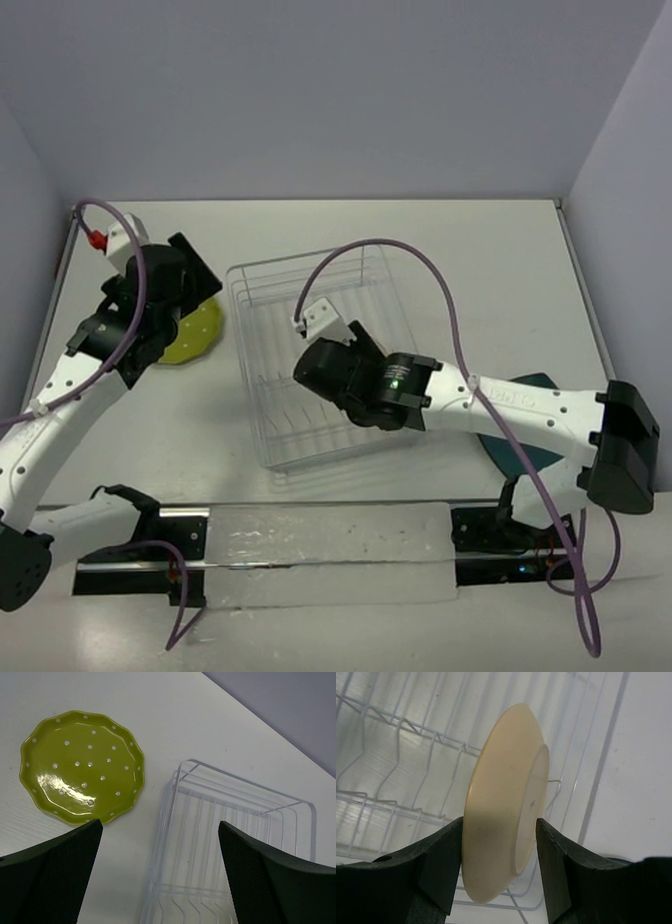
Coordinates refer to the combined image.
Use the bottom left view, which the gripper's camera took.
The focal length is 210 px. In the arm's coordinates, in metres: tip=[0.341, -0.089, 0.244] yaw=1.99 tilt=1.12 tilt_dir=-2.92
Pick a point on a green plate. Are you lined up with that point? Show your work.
Green plate: pixel (81, 766)
Going straight down, the gripper lands at: (113, 833)
Offset right in the image ≈ -0.061 m
Offset up in the image ≈ 0.109 m
Image right, in the arm's axes = (cos(yaw), sin(yaw)) = (cos(1.99), sin(1.99)) = (-0.407, 0.913)
Image up, in the arm's axes = (-sin(yaw), cos(yaw)) = (-0.913, -0.407)
Move = offset right × image right + offset up × image up = -0.061 × (-0.407, 0.913) + 0.109 × (-0.913, -0.407) = (-0.075, -0.100) m
Target = tip + move = (0.341, -0.089) + (-0.075, -0.100) = (0.266, -0.189) m
Distance to move = √((-0.075)² + (-0.100)²) = 0.125 m
Lined up (within 0.02 m)? 0.125 ≥ 0.02, so no
